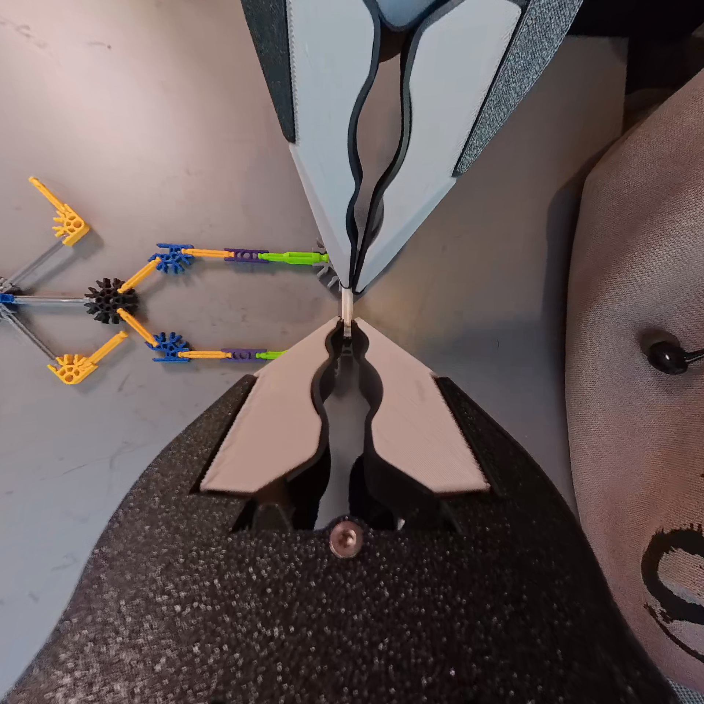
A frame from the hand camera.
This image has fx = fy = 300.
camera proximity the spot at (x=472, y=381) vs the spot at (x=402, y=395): the spot at (x=402, y=395)
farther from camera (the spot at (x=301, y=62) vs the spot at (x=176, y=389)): the spot at (x=176, y=389)
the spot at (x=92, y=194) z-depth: 15.4 centimeters
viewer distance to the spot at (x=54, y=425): 14.4 centimeters
